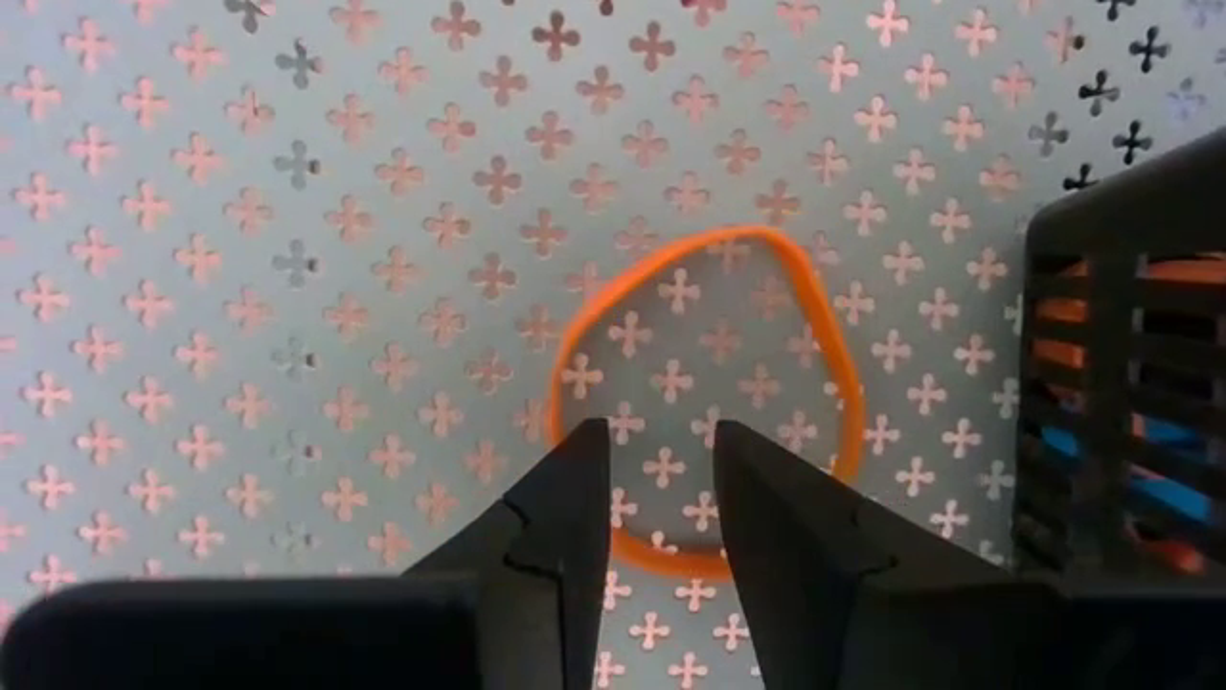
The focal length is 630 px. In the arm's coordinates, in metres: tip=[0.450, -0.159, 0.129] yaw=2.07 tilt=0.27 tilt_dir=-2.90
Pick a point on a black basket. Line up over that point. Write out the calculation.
Black basket: pixel (1121, 424)
Going straight down, the gripper lands at: (663, 437)
Offset right in the picture ≈ 0.062 m
Offset up in the picture ≈ 0.009 m
Picture right, in the arm's axes = (cos(yaw), sin(yaw)) = (cos(2.07), sin(2.07)) = (-0.479, 0.878)
Picture up, in the arm's axes = (-sin(yaw), cos(yaw)) = (-0.878, -0.479)
Move = offset right * picture right + offset up * picture up = 0.062 * (-0.479, 0.878) + 0.009 * (-0.878, -0.479) = (-0.038, 0.050) m
Goal = tip + move = (0.450, -0.159) + (-0.038, 0.050) = (0.412, -0.109) m
Length of the move = sqrt((-0.038)^2 + 0.050^2) = 0.063 m
Already lined up (within 0.02 m)? 0.063 >= 0.02, so no
